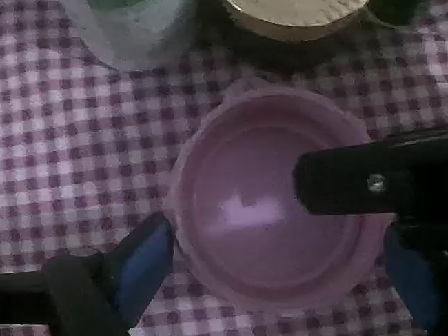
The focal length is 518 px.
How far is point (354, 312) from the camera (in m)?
0.17
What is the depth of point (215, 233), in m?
0.15
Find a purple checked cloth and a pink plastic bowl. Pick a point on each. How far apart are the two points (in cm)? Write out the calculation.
Purple checked cloth: pixel (2, 137), depth ≈ 17.8 cm
Pink plastic bowl: pixel (250, 213), depth ≈ 15.3 cm
Difference in the image plane ≈ 10.0 cm
Depth difference = 17.8 − 15.3 = 2.5 cm
Distance = √(difference in the image plane² + depth difference²) = √(10.0² + 2.5²) = 10.3 cm
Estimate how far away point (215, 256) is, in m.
0.15
